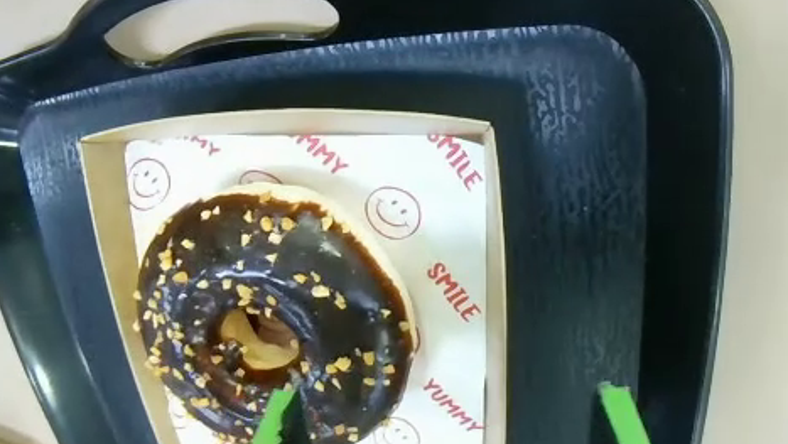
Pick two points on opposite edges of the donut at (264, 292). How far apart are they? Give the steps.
Physical size: about 8.8 cm
Edges: (179, 209), (372, 428)
Apparent size = sqrt((372 - 179)^2 + (428 - 209)^2) = 292 px
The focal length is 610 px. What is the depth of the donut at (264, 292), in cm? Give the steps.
Distance = focal length * physical size / apparent size = 610 * 8.8 / 292 = 18.4 cm
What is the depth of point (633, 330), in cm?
18.6
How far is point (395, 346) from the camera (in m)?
0.172
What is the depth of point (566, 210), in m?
0.177
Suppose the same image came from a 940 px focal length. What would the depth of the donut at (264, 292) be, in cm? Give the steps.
Distance = focal length * physical size / apparent size = 940 * 8.8 / 292 = 28.3 cm
